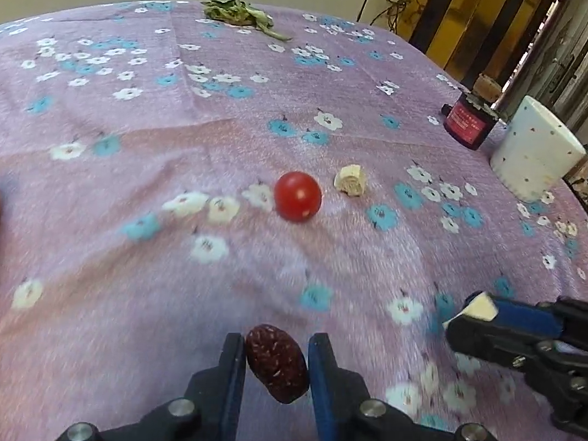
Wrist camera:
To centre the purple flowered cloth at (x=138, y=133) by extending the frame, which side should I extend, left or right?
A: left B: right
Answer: A
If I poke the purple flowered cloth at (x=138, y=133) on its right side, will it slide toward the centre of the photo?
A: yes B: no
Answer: B
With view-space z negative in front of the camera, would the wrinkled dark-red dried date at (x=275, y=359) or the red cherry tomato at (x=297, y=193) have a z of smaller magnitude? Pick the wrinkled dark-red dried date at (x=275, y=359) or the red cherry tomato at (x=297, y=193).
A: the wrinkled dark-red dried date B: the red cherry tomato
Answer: A
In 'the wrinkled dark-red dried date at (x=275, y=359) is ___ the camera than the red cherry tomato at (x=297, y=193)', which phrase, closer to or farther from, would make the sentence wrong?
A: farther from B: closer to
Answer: A
